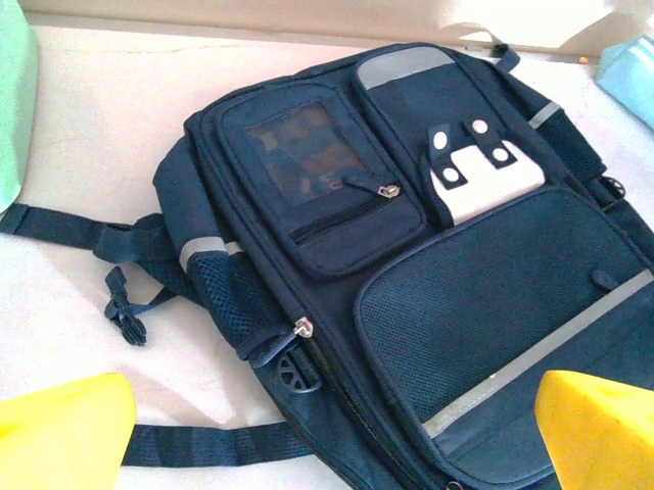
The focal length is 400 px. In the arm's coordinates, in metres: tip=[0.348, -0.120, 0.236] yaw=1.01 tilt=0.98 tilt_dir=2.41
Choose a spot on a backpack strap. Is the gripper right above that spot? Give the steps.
Backpack strap: pixel (161, 446)
Going straight down, the gripper lands at: (263, 434)
Error right in the image ≈ -0.065 m
Error up in the image ≈ -0.008 m
Image right, in the arm's axes = (cos(yaw), sin(yaw)) = (cos(1.01), sin(1.01)) = (0.532, 0.847)
Image up, in the arm's axes = (-sin(yaw), cos(yaw)) = (-0.847, 0.532)
Move = error right · image right + error up · image up = -0.065 · (0.532, 0.847) + (-0.008) · (-0.847, 0.532) = (-0.028, -0.059) m
Goal = tip + move = (0.348, -0.120) + (-0.028, -0.059) = (0.320, -0.179) m
Length of the move = √((-0.028)² + (-0.059)²) = 0.065 m
Lined up (within 0.02 m)? 0.065 ≥ 0.02, so no
